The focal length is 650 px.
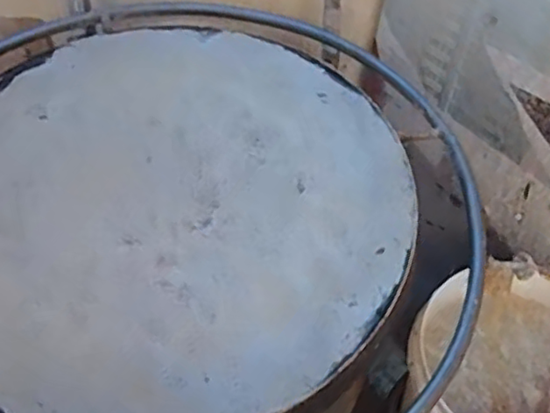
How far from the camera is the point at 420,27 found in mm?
1085

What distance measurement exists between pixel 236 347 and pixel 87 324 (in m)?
0.166

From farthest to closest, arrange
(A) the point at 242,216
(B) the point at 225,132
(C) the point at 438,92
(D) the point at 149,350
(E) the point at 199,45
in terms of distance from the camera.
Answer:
(C) the point at 438,92
(E) the point at 199,45
(B) the point at 225,132
(A) the point at 242,216
(D) the point at 149,350

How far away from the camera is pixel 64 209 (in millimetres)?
781

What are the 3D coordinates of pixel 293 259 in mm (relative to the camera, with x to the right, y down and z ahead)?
(21, 61, 739)

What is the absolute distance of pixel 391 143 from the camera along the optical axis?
856mm

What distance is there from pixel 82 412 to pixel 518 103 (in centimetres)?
77.2

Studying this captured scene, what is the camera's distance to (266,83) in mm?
914

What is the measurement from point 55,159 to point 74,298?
205 millimetres

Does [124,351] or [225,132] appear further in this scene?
[225,132]

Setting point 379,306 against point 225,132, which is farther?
point 225,132

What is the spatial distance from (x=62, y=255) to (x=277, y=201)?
0.851ft

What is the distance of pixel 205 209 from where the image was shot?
2.552 ft

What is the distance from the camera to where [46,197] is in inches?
31.15

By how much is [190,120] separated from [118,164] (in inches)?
4.48

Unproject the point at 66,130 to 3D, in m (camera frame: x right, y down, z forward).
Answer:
(-0.276, -0.099, 0.859)

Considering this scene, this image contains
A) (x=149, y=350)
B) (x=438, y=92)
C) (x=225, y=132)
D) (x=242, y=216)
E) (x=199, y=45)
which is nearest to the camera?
(x=149, y=350)

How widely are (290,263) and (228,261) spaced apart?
0.233 ft

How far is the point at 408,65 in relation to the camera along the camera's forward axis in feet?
3.753

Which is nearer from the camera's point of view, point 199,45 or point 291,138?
point 291,138

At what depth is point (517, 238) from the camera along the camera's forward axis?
3.672ft

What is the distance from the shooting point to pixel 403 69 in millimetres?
1153

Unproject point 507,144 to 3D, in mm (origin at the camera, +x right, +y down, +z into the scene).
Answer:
(383, -101, 1067)
